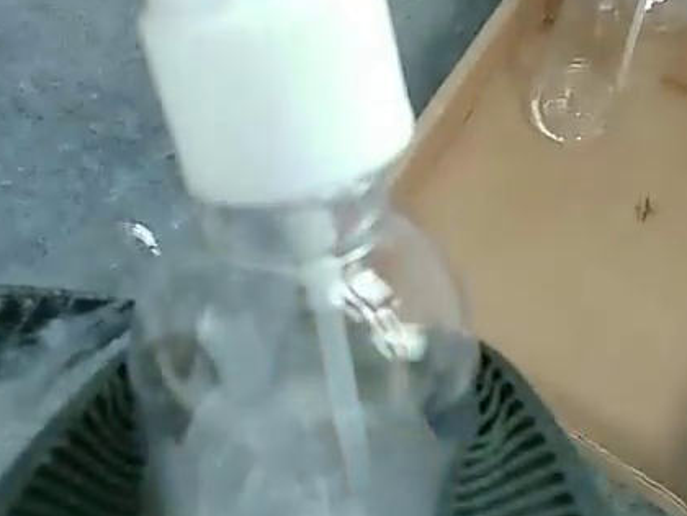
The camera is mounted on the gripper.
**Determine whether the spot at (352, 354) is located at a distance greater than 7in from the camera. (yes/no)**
No

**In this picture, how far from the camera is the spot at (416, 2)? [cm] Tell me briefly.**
The spot at (416, 2) appears at a camera distance of 31.3cm.

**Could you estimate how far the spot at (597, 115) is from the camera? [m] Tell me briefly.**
From where the picture was taken, the spot at (597, 115) is about 0.278m away.

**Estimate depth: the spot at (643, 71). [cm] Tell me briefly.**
From where the picture was taken, the spot at (643, 71) is about 24.0cm away.

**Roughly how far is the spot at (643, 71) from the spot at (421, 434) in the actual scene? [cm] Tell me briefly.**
The real-world distance between the spot at (643, 71) and the spot at (421, 434) is approximately 18.7cm.

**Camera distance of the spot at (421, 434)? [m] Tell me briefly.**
The spot at (421, 434) appears at a camera distance of 0.097m.

